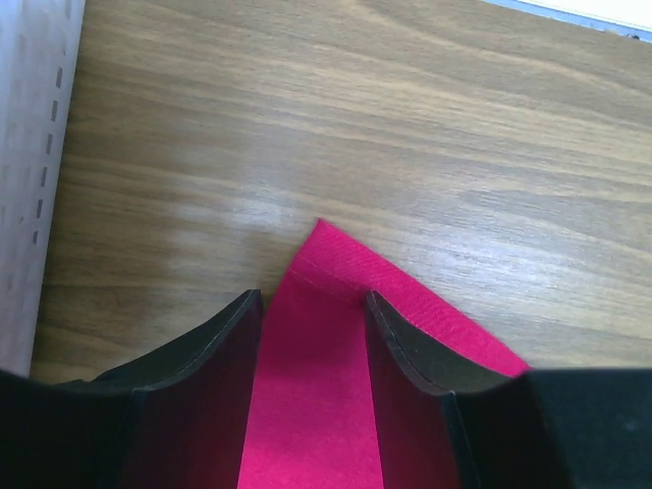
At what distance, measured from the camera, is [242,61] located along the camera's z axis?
14.4 cm

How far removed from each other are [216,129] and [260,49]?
0.033 metres

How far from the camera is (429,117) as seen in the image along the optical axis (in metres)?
0.148

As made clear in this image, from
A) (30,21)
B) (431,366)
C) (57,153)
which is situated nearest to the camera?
(431,366)

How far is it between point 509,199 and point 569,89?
46mm

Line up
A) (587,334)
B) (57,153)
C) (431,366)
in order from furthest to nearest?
(587,334)
(57,153)
(431,366)

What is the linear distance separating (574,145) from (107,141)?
0.576 feet

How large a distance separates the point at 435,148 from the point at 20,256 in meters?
0.147

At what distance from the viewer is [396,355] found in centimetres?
8.6

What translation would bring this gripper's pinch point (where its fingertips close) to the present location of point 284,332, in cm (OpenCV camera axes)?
(-1.1, 1.4, 0.6)

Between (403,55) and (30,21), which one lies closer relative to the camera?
(30,21)

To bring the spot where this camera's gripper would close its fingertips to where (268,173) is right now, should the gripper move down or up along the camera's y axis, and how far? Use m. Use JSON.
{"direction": "up", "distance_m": 0.047}

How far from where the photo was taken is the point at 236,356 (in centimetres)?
11.0

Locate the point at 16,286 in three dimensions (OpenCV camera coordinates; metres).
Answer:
(-0.101, 0.012, 0.127)

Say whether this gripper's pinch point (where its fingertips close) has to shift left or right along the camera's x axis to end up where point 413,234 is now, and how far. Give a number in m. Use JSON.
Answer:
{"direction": "right", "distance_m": 0.039}

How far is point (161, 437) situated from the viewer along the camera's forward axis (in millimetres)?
62

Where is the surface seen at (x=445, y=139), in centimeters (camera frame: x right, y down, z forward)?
(4.4, -4.1, 14.9)

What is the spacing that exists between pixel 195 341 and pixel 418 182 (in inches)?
3.89

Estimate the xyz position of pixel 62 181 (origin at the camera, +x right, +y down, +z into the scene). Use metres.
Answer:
(-0.099, -0.025, 0.147)

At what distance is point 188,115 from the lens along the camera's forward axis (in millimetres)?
146

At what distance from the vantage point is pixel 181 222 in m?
0.150

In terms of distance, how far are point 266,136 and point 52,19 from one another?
73 mm

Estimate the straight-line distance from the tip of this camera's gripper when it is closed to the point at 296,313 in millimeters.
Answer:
10

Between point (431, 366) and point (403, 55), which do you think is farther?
point (403, 55)

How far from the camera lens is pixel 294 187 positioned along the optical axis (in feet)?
0.492

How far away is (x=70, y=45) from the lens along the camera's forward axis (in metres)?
0.134
